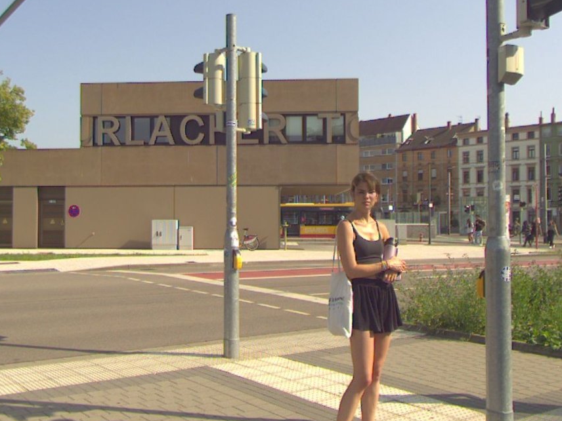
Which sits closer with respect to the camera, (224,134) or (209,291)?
(224,134)

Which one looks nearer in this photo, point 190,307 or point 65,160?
point 190,307

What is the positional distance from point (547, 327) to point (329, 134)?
25.3m

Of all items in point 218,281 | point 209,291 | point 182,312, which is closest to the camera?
point 218,281

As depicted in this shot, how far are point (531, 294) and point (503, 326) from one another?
4.13ft

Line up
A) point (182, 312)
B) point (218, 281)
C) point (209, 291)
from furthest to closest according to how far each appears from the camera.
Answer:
point (209, 291), point (182, 312), point (218, 281)

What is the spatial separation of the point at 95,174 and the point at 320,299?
2694 centimetres

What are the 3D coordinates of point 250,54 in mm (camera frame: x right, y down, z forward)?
(-334, -1600, 6887)

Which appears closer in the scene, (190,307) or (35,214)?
(190,307)

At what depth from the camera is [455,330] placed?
8.24 meters

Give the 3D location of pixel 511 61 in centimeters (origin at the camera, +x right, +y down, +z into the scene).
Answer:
(148, -93, 435)

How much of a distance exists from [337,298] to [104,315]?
5936 mm

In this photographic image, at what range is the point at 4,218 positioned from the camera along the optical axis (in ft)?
97.2

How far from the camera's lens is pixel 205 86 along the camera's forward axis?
22.6ft

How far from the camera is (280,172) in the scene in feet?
97.5

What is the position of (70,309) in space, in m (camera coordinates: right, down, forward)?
(-3.15, 1.43, 9.41)

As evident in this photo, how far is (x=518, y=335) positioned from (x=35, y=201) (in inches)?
1031

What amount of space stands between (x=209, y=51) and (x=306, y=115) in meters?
23.3

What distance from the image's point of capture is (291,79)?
29.7 meters

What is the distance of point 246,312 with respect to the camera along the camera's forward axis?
382 inches

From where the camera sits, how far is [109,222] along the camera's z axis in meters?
29.4

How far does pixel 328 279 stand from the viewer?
4066 millimetres

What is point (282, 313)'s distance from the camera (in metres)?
9.60
